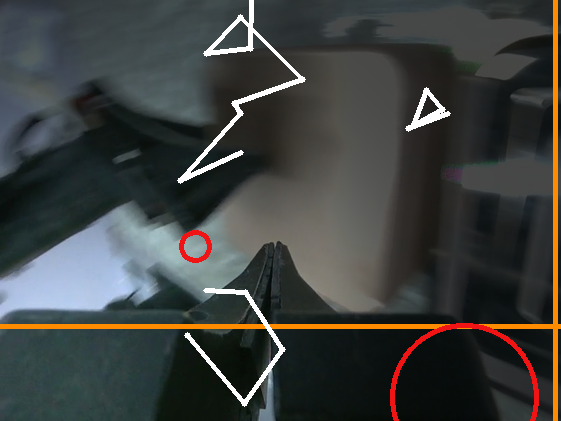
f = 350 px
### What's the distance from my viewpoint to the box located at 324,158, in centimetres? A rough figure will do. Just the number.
23

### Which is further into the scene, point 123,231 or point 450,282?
point 123,231

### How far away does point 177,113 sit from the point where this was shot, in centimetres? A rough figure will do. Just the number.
47

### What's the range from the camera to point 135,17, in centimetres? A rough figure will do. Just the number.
47

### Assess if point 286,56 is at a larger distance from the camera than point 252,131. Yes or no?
No

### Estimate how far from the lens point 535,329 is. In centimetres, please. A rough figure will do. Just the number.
24

